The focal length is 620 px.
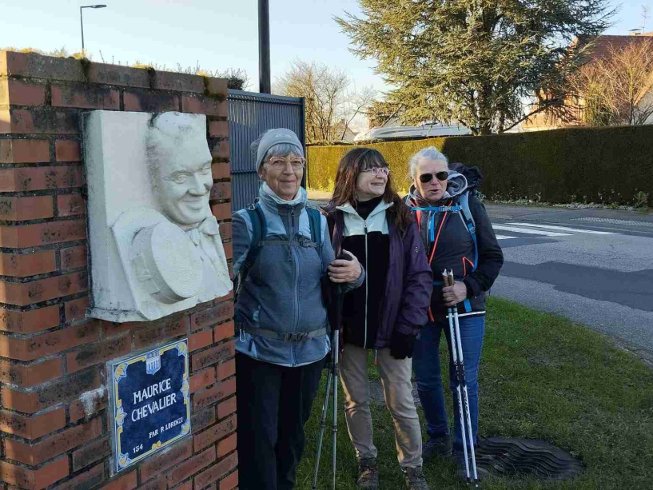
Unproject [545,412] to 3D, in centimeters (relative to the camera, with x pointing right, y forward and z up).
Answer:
(153, 438, -117)

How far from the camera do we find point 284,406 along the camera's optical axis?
292 cm

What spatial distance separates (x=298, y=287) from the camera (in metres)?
2.76

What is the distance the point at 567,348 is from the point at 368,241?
3268 millimetres

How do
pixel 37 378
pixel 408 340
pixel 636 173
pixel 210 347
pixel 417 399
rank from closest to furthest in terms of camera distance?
pixel 37 378
pixel 210 347
pixel 408 340
pixel 417 399
pixel 636 173

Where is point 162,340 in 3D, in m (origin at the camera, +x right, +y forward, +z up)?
(-0.54, 2.07, -0.32)

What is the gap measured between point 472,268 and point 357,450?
1269mm

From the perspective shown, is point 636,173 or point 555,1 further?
point 555,1

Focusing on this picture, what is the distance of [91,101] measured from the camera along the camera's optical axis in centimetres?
178

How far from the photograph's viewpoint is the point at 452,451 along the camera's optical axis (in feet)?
12.6

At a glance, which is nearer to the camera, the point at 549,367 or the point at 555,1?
the point at 549,367

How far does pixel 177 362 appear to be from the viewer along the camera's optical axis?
2119 mm

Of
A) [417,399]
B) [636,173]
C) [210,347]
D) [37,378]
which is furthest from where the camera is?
[636,173]

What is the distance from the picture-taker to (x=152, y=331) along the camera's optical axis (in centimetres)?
202

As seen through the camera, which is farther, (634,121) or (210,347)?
(634,121)

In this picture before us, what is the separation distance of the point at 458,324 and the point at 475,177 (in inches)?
36.4

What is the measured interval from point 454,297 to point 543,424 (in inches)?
51.9

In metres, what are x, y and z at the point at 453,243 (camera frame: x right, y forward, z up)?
(0.76, 3.72, 0.01)

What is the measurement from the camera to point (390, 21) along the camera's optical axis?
24147 millimetres

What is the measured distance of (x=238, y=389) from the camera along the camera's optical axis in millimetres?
2792

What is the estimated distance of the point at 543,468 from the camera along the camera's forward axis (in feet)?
12.0

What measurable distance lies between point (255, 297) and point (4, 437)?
4.01ft

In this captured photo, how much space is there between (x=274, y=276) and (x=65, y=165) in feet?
3.86
